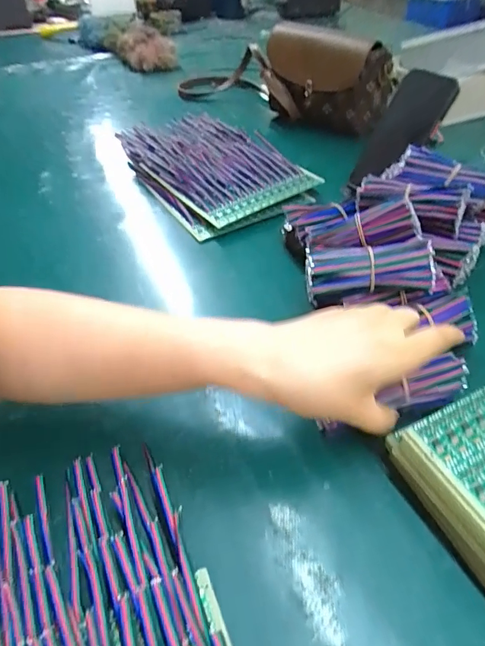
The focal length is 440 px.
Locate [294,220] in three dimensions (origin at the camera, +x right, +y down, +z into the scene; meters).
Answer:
(0.055, -0.108, 0.468)

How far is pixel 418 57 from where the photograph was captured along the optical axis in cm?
73.6

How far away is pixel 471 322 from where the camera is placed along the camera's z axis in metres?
0.361

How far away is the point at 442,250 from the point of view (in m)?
0.423

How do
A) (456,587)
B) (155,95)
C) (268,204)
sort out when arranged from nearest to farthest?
(456,587)
(268,204)
(155,95)

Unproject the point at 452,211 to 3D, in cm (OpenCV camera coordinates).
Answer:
(20.0, -10.6, 42.1)

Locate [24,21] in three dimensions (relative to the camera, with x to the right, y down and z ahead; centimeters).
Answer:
(-62.6, -86.8, 127.2)

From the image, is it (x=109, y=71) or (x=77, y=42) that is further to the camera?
(x=77, y=42)

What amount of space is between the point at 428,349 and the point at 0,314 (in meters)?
0.279

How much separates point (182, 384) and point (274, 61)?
23.55 inches

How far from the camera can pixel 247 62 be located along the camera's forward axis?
804mm

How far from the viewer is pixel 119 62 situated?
1025 millimetres

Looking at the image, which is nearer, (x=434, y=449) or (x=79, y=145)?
(x=434, y=449)

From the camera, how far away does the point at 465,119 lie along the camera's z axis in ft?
2.465

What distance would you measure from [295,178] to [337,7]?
115.7 cm

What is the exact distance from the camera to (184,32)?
124.1 cm

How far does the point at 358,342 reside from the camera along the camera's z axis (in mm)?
274

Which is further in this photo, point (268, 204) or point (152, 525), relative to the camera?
point (268, 204)

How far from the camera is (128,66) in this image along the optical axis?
1.020 metres

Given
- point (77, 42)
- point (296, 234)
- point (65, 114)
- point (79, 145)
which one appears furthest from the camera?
point (77, 42)

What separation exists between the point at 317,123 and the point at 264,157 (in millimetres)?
176

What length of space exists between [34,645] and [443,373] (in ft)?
0.959

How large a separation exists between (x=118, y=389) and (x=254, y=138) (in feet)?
1.474
